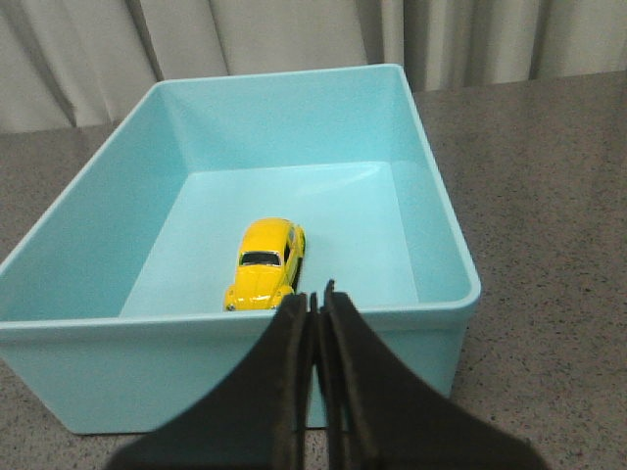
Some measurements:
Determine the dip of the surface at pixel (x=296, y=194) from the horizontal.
1°.
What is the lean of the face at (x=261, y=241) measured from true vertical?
85°.
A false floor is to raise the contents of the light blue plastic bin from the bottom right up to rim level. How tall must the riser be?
10 cm.
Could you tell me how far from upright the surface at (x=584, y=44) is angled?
3°.
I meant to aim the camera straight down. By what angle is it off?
53°.
